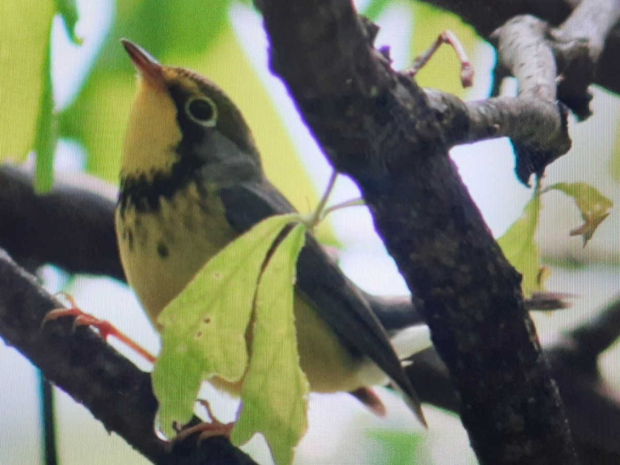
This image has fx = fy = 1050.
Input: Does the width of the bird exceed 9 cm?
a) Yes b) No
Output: b) No
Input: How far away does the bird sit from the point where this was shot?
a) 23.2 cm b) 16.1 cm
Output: a) 23.2 cm
